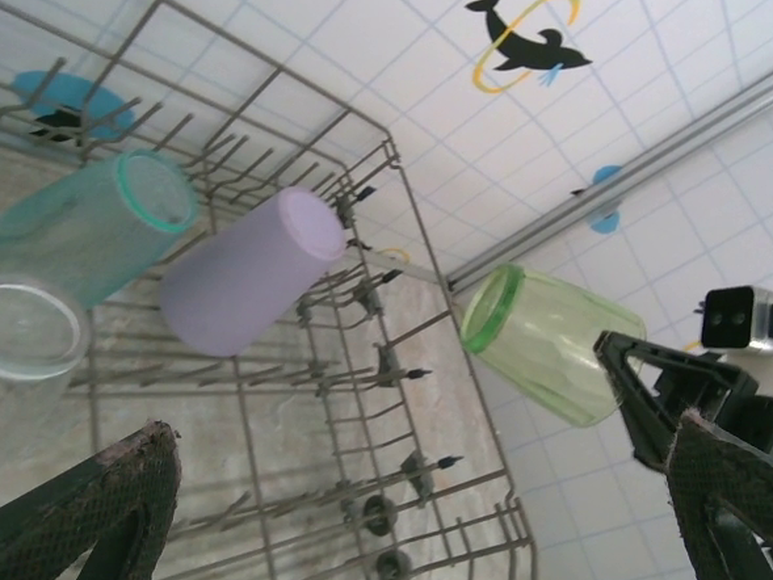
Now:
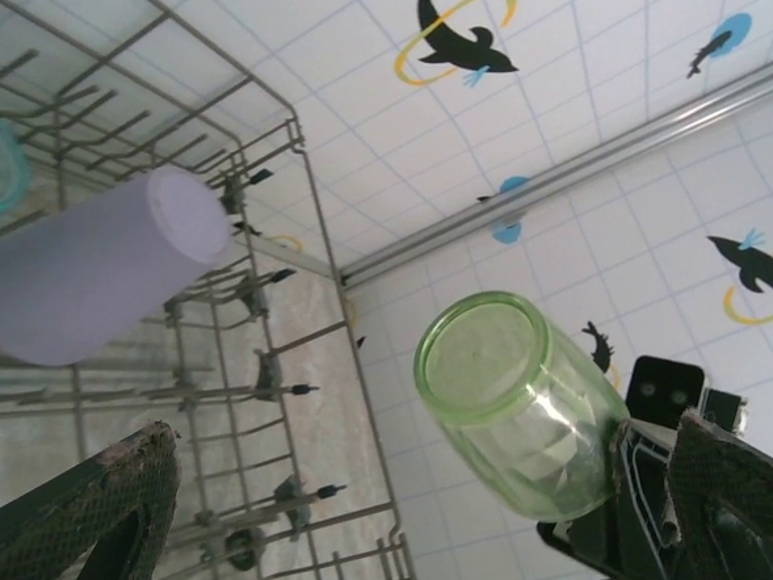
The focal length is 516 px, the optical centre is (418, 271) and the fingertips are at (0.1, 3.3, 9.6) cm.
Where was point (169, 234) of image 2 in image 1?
[297, 237]
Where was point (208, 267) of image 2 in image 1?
[327, 264]
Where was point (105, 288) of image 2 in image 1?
[254, 286]
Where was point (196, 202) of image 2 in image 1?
[315, 212]
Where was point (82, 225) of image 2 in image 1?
[234, 238]
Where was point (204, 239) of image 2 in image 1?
[323, 240]
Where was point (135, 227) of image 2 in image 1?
[271, 235]
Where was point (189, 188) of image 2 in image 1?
[310, 202]
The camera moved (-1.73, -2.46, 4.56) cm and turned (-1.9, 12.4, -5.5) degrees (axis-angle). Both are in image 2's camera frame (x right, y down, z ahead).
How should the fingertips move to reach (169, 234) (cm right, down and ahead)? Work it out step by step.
Match in image 1: (297, 237)
Lens distortion: small
Without the rotation = (297, 237) rotated by (1.9, -12.4, 5.5) degrees = (176, 198)
Disparity in y = 198 − 234 = -36 px
Pixels from centre = 198 − 271 = -73 px
Depth = (focal length × move down − pixels from centre × move ahead) ÷ disparity = (516 × (-2.46) − (-73) × 4.56) ÷ (-36) = (-1269.36 − (-332.88)) ÷ (-36) = -936.48 ÷ (-36) = 26.0 cm
Right of the camera = (x − centre x) × depth ÷ focal length = (169 − 418) × 26.0 ÷ 516 = -12.5 cm
Down from the camera = (y − centre y) × depth ÷ focal length = (234 − 271) × 26.0 ÷ 516 = -1.9 cm
Offset = (right, down, depth) − fingertips = (-12.5, -1.9, 26.0) − (0.1, 3.3, 9.6) = (-12.6, -5.2, 16.4) cm
Between the fingers? no
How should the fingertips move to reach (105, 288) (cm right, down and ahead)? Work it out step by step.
Match in image 1: (254, 286)
Lens distortion: small
Without the rotation = (254, 286) rotated by (1.9, -12.4, 5.5) degrees = (120, 246)
Disparity in y = 246 − 288 = -42 px
Pixels from centre = 246 − 271 = -25 px
Depth = (focal length × move down − pixels from centre × move ahead) ÷ disparity = (516 × (-2.46) − (-25) × 4.56) ÷ (-42) = (-1269.36 − (-114)) ÷ (-42) = -1155.36 ÷ (-42) = 27.5 cm
Right of the camera ≈ -16.8 cm
Down from the camera ≈ 0.9 cm
Offset = (right, down, depth) − fingertips = (-16.8, 0.9, 27.5) − (0.1, 3.3, 9.6) = (-16.9, -2.4, 17.9) cm
Between the fingers? no
